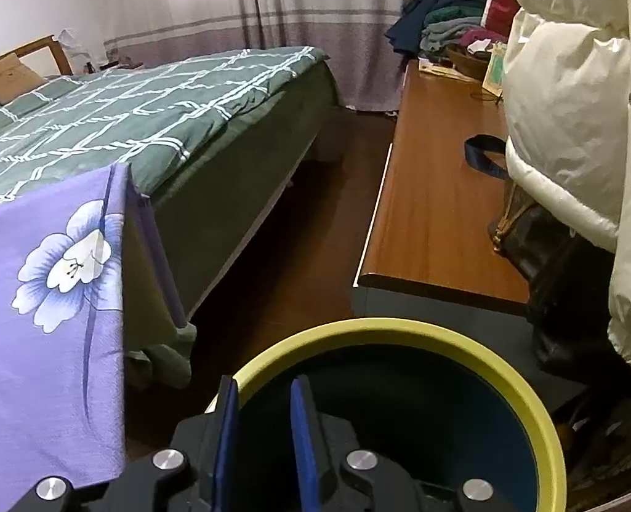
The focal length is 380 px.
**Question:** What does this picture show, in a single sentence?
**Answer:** It shows a gripper above an open round container in a bedroom, with a bed on one side and a wooden surface on the other.

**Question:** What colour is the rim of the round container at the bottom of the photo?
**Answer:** The rim is yellow.

**Question:** In this picture, how far from the camera is the spot at pixel <423, 125> in inches? Roughly is fine.
**Answer:** 36 inches.

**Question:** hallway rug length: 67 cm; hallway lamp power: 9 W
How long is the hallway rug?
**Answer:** 67 cm

**Question:** Guess how far the spot at pixel <276, 180> is from the lens. Answer in inches. Roughly is fine.
**Answer:** 52 inches.

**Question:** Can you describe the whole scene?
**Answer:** This is a bedroom with a bed on the left and a long wooden surface on the right, with curtains along the far wall. Clothes are piled at the far end of the wooden surface, and a pale puffy jacket hangs on the right. In front, a gripper is held over a round, open container.

**Question:** Find the distance between the bin at pixel <472, 426> and the camera. Answer in inches. Roughly is fine.
**Answer:** 10 inches.

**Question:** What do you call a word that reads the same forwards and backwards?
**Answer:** A palindrome

**Question:** How far does the spot at pixel <72, 16> lie from the point of view of this shot in inches? Roughly is fine.
**Answer:** 87 inches.

